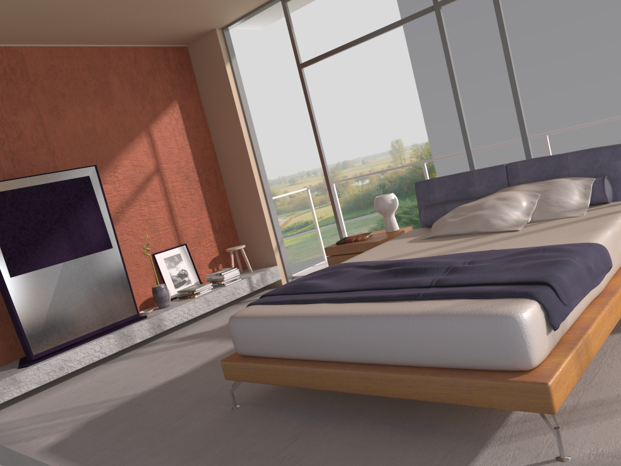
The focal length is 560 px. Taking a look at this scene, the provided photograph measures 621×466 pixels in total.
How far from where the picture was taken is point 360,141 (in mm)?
24101

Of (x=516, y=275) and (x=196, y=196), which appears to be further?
(x=196, y=196)

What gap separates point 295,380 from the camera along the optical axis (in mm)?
2976

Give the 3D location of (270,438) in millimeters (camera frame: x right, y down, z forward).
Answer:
(-208, 1057, 2888)

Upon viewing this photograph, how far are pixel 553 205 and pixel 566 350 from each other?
1736 millimetres

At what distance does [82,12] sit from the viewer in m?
5.06

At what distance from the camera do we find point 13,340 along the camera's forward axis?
5123mm

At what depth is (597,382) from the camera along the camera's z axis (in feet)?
8.55

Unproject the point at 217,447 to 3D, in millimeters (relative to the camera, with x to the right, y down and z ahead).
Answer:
(-489, 1123, 2934)

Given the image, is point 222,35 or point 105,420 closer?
point 105,420

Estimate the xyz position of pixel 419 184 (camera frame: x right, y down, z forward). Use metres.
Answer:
(0.96, -0.42, 4.93)

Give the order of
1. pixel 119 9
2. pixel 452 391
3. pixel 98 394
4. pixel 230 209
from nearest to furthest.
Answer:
pixel 452 391 < pixel 98 394 < pixel 119 9 < pixel 230 209

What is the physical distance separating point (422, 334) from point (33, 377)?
366 centimetres

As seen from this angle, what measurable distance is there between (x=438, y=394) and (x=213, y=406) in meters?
1.67

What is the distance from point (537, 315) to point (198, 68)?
572cm

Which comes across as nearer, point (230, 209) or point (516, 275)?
point (516, 275)

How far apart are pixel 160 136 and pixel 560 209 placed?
4492mm

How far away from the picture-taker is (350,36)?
23.7 m

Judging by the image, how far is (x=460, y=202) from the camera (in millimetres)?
4511

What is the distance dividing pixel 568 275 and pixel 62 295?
4.25 metres

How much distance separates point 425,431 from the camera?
101 inches

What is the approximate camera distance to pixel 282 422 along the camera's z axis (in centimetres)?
304

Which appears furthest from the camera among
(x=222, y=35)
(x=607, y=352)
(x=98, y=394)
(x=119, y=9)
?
(x=222, y=35)
